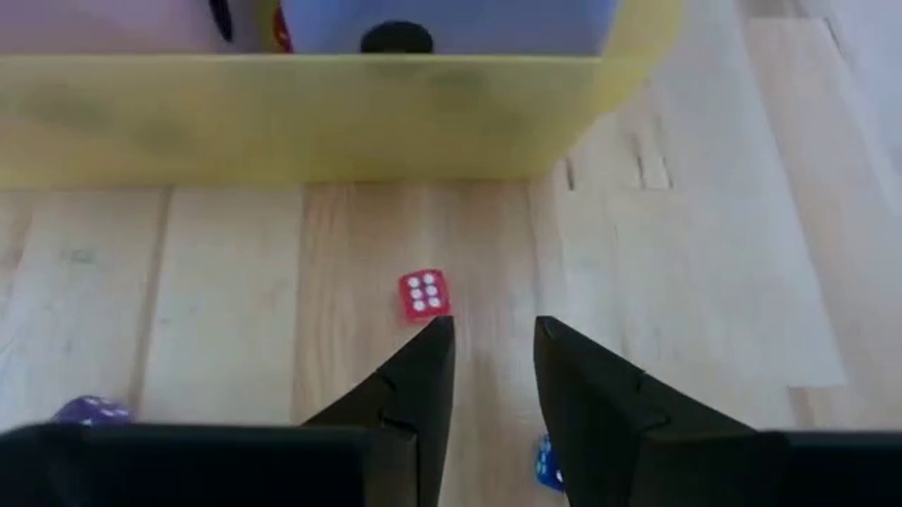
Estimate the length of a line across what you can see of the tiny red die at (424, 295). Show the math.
True size ≈ 1.4 cm
Endpoints: (401, 300), (447, 292)
Size in pixels = sqrt((447 - 401)^2 + (300 - 292)^2) = 47 px
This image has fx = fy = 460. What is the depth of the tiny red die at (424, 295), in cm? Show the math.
Distance = focal length * true size / size in pixels = 460 * 1.4 / 47 = 13.7 cm
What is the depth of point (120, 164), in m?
0.135
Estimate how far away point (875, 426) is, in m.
0.142
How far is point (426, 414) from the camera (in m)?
0.064
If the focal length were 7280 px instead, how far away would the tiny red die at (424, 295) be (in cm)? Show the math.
Distance = focal length * true size / size in pixels = 7280 * 1.4 / 47 = 216.9 cm
